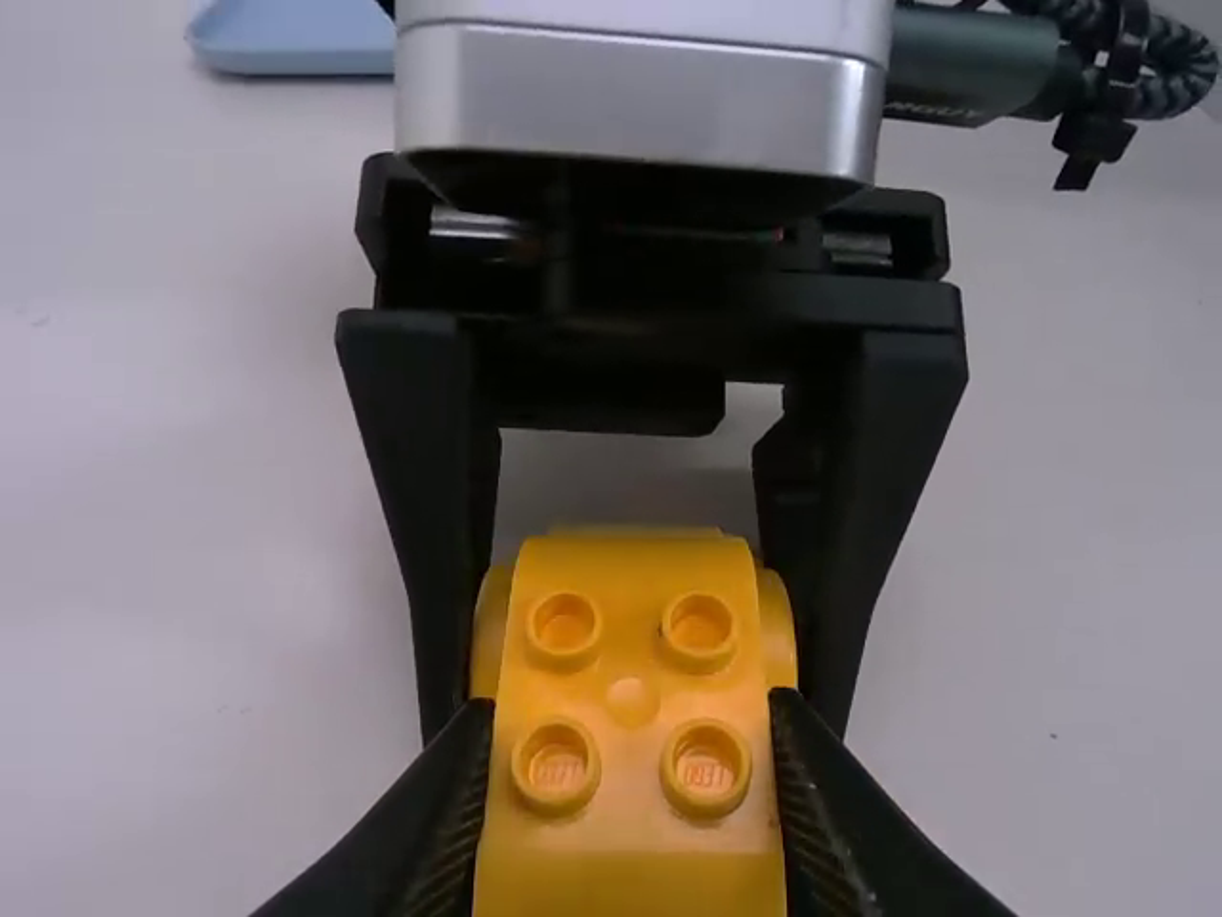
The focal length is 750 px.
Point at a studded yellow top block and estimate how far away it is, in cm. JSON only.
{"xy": [631, 849], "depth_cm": 7.7}
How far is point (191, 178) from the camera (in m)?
0.292
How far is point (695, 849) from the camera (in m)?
0.077
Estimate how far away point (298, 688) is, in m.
0.153
